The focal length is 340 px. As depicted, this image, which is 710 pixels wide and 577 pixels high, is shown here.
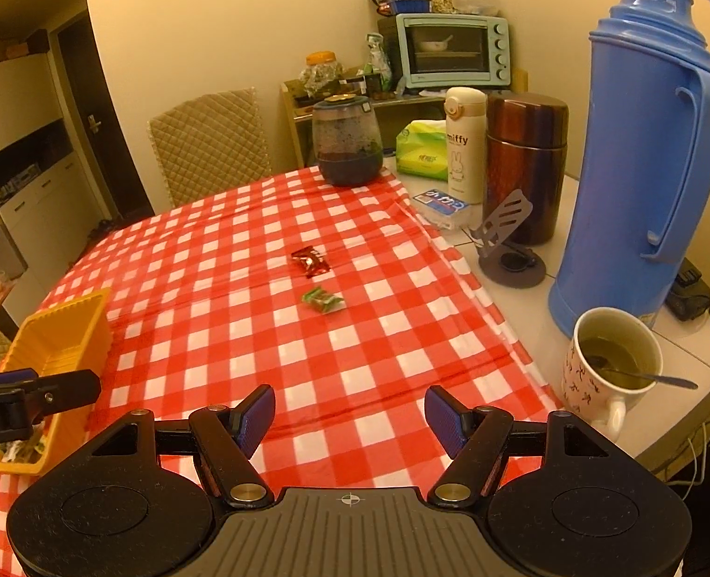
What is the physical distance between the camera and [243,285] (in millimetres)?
447

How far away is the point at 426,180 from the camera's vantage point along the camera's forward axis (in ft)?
2.054

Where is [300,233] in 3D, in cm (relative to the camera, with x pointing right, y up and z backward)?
(-8.4, 8.6, -53.1)

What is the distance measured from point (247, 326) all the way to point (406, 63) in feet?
3.657

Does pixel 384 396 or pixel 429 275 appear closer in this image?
pixel 384 396

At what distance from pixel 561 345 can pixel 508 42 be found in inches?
50.45

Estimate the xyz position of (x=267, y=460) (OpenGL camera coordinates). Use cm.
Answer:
(-7.4, -14.3, -26.1)

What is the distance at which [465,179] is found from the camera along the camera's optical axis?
51.2 cm

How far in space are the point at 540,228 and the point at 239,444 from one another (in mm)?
459

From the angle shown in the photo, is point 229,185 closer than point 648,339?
No

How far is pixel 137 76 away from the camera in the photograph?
1.064 m

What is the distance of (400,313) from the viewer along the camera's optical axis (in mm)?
372

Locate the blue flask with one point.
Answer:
(640, 163)

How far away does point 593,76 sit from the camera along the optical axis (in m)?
0.196

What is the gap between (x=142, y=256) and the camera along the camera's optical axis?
22.42 inches

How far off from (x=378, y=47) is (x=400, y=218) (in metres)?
1.017

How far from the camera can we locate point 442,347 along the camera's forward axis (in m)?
0.330

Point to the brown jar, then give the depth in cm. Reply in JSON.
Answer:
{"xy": [526, 167], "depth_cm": 38.0}

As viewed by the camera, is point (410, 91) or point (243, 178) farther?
point (243, 178)
